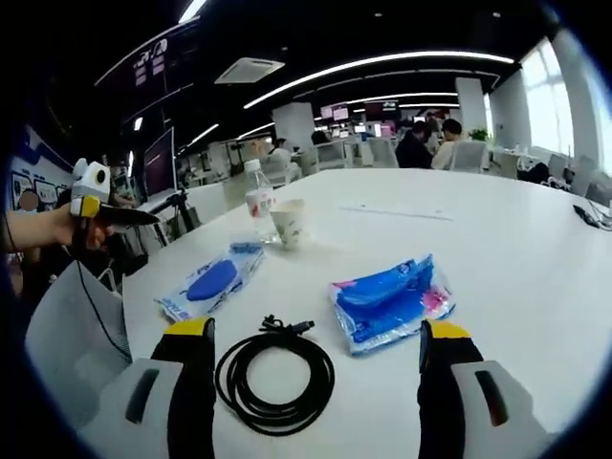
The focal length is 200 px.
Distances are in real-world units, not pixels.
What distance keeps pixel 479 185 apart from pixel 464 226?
396 mm

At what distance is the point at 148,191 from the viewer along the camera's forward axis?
0.679 meters

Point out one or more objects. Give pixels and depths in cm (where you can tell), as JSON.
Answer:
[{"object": "coiled black cable", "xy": [274, 377]}, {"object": "bench", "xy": [516, 239]}, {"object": "blue wipes pack", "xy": [389, 300], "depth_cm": 20.0}]

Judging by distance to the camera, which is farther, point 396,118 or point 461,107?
point 461,107

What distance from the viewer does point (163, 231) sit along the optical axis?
1.387m

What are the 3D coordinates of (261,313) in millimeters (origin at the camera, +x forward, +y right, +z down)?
(241, -69, 104)

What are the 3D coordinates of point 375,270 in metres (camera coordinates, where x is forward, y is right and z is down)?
(0.281, 0.088, 0.054)

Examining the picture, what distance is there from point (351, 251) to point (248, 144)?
5.306 m

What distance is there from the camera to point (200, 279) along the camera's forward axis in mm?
315

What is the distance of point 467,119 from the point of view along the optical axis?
3.473 meters

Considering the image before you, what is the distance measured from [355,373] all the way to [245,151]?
17.942 ft

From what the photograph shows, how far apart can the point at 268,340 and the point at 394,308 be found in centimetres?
14.1

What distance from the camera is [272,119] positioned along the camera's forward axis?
4845mm

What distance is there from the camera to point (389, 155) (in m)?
1.906

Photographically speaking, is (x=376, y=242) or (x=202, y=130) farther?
(x=202, y=130)

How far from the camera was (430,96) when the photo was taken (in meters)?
4.066

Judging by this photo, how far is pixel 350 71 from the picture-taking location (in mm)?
3752
